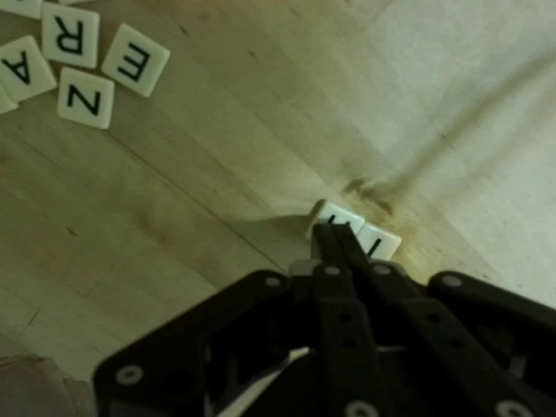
<question>Compute the norm of the vector from the point at (306, 242) to the whitish tile at (340, 212).</question>
<answer>0.021 m</answer>
<question>Can you tell how far the point at (269, 57) is from the camera?</question>
<answer>0.152 m</answer>
<question>Estimate the real-world distance between the point at (46, 183) and the point at (329, 340).</question>
<answer>0.138 m</answer>
<question>How far is the whitish tile at (340, 212) from me, looking through this camera?</question>
<answer>0.175 m</answer>
